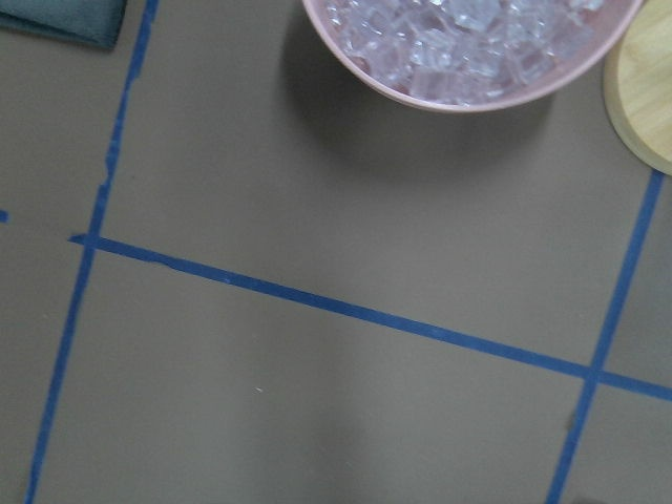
1. For this image, determine the depth of the spot at pixel 356,230. Use a full sentence.
The spot at pixel 356,230 lies at roughly 37.2 centimetres from the camera.
2. Distance of the spot at pixel 558,415 from the lens? Use a full sentence.
The range from the camera to the spot at pixel 558,415 is 37.1 centimetres.
3. The spot at pixel 422,438 is less than 71 centimetres from camera, true?
yes
4. How far does the camera sit from the spot at pixel 237,468? Use a full sentence.
The camera is separated from the spot at pixel 237,468 by 38.7 centimetres.
5. So how far is the spot at pixel 631,194 from the spot at pixel 237,468? Use a full sentence.
As the crow flies, the spot at pixel 631,194 to the spot at pixel 237,468 is 36.9 centimetres.
